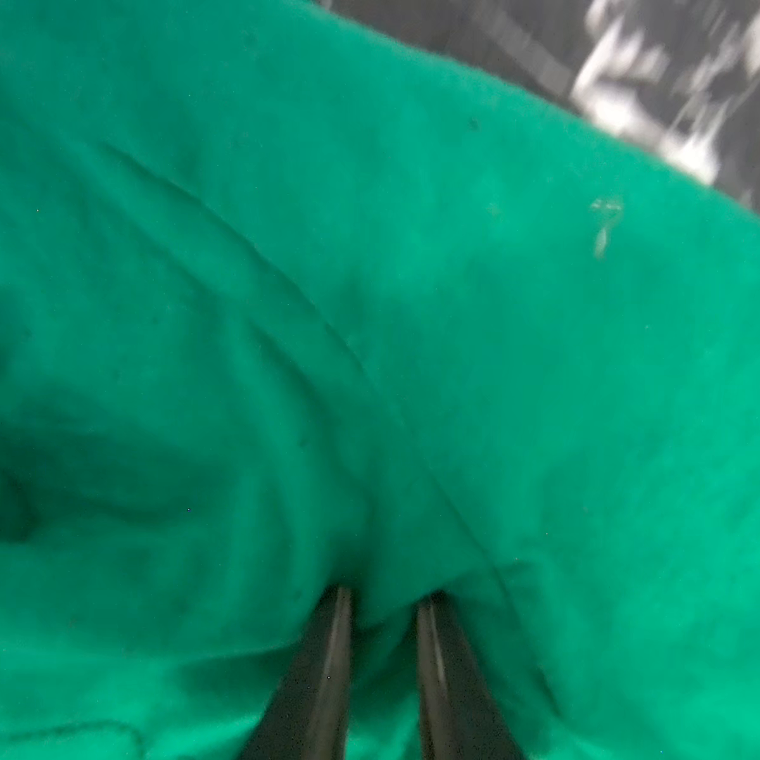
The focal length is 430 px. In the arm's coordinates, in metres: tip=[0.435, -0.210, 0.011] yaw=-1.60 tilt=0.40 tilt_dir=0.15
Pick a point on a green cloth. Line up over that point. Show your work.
Green cloth: at (230, 330)
Where the gripper would land: (389, 611)
Offset right in the picture: about -0.034 m
Offset up in the picture: about 0.059 m
Picture right, in the arm's axes = (cos(yaw), sin(yaw)) = (cos(-1.60), sin(-1.60)) = (-0.029, -1.000)
Picture up, in the arm's axes = (-sin(yaw), cos(yaw)) = (1.000, -0.029)
Move = offset right * picture right + offset up * picture up = -0.034 * (-0.029, -1.000) + 0.059 * (1.000, -0.029) = (0.060, 0.032) m
New position = tip + move = (0.435, -0.210) + (0.060, 0.032) = (0.495, -0.178) m
Distance to move = sqrt(0.060^2 + 0.032^2) = 0.068 m
Already lined up (within 0.02 m)? 0.068 >= 0.02, so no
